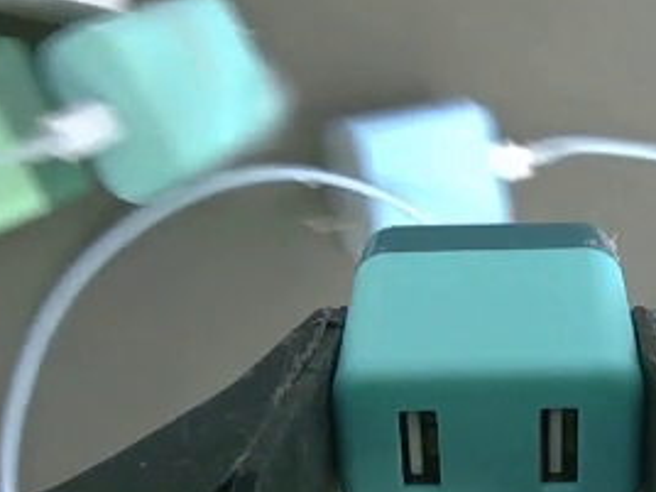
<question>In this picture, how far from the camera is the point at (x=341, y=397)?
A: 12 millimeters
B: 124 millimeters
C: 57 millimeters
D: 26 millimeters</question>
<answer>B</answer>
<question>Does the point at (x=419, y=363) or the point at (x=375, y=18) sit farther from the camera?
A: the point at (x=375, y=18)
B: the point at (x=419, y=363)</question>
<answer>A</answer>
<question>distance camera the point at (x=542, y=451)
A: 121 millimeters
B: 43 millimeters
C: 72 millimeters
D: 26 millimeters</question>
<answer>A</answer>
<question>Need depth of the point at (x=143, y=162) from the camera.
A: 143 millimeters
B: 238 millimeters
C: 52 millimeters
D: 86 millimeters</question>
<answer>B</answer>
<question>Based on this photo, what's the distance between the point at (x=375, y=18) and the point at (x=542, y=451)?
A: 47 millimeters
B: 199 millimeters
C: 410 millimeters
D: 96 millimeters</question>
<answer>B</answer>
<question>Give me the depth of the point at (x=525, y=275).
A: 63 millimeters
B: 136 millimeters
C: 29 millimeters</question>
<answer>B</answer>
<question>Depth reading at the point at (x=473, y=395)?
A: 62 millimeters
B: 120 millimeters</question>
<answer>B</answer>
